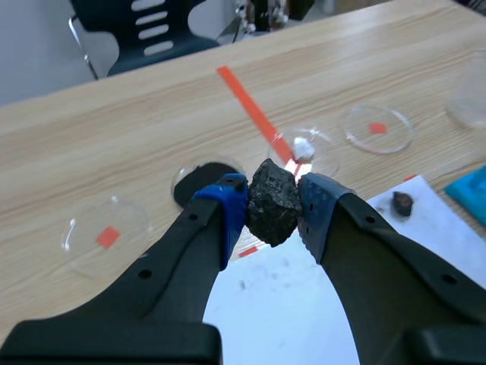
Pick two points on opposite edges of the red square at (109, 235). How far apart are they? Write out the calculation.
Real span ≈ 2.1 cm
Endpoints: (100, 245), (115, 230)
Span in pixels = √((115 − 100)² + (245 − 230)²) = 21 px
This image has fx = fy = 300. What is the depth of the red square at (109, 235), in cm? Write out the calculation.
Distance from the camera = focal length × real span / span in pixels = 300 × 2.1 / 21 = 30.0 cm
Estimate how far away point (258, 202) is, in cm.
12.5
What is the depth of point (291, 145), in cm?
39.1
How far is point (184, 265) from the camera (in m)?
0.081
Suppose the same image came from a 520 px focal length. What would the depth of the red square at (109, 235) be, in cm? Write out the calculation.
Distance from the camera = focal length × real span / span in pixels = 520 × 2.1 / 21 = 52.0 cm
